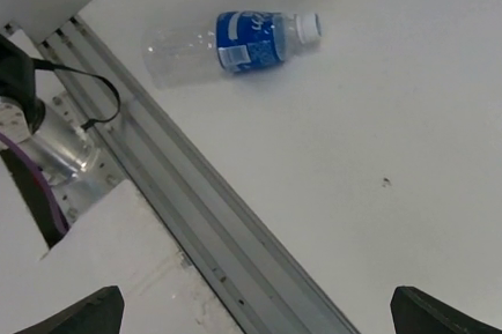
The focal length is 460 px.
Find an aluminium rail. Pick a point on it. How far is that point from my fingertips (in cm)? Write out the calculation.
Where the fingertips would meet: pixel (255, 296), depth ≈ 14.9 cm
Aluminium rail: pixel (267, 292), depth ≈ 43.1 cm
Forward = object depth - fingertip depth = 43.1 - 14.9 = 28.2 cm
Right of the fingertips ≈ 0.8 cm
Down from the fingertips ≈ 4.1 cm
Distance = √(forward² + right² + down²) = √(28.2² + 0.8² + 4.1²) = 28.5 cm
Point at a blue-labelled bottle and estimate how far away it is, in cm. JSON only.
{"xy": [233, 43], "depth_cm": 49.2}
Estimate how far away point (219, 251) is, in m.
0.46
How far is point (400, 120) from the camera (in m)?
0.45
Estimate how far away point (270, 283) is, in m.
0.43
